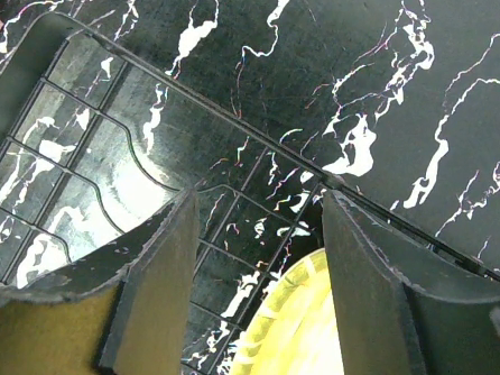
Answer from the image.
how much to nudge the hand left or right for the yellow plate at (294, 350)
Right 0.019 m
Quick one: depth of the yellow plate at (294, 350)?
Around 0.253 m
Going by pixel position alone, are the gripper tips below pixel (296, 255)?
No
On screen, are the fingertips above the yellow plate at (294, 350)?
Yes
